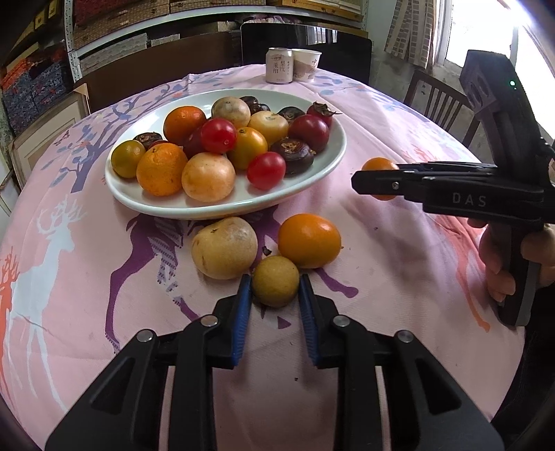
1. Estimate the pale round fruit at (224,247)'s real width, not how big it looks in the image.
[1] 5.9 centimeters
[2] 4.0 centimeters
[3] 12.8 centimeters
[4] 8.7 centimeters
2
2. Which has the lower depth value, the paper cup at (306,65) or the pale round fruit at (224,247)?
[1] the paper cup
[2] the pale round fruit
2
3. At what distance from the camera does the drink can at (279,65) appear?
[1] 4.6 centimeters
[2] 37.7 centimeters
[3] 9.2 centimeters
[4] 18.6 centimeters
2
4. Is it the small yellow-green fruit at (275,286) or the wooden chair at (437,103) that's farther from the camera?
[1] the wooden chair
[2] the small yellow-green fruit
1
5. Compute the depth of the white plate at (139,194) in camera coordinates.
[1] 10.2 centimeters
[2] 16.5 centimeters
2
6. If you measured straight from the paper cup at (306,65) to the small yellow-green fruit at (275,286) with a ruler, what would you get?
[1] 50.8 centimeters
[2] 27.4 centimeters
1
